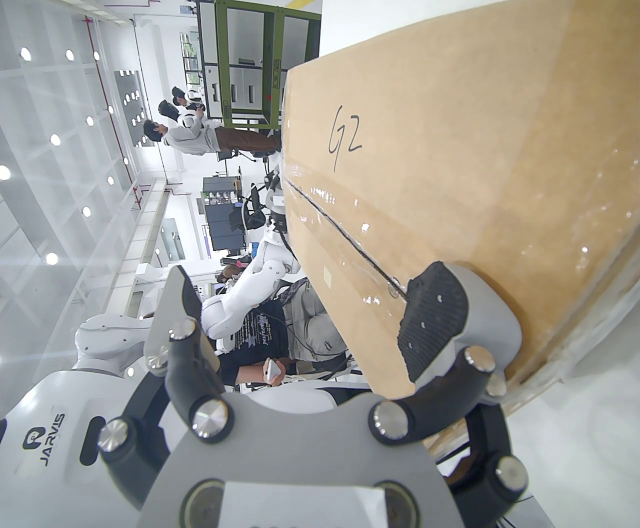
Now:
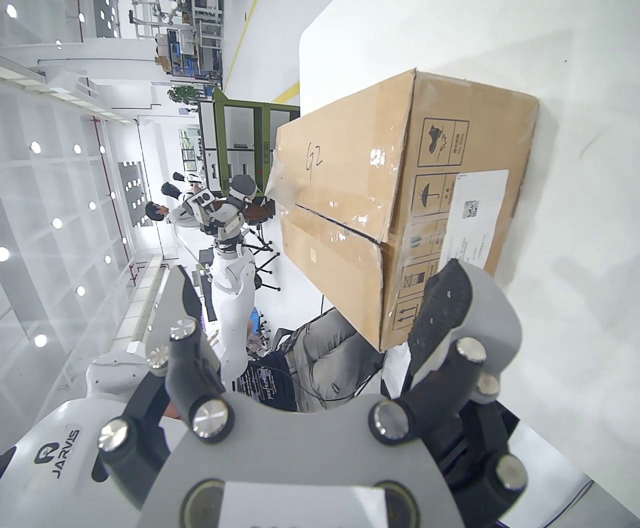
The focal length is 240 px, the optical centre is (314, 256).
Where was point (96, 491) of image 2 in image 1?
[85, 475]
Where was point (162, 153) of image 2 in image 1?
[162, 61]
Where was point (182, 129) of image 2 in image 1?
[184, 32]
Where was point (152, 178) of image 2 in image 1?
[151, 91]
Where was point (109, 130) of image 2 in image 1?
[103, 32]
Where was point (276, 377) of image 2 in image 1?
[272, 325]
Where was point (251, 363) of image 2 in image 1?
[252, 310]
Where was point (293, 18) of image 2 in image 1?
out of view
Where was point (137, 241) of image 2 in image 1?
[139, 162]
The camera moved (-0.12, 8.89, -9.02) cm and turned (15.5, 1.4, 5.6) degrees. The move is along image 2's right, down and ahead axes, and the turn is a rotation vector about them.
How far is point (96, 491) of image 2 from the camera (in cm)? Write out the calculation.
Same point in image 1: (85, 475)
Lens distortion: too large to triangulate
Depth ≈ 28.1 cm
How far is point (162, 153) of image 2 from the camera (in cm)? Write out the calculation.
Same point in image 1: (162, 61)
Lens distortion: too large to triangulate
Depth ≈ 587.0 cm
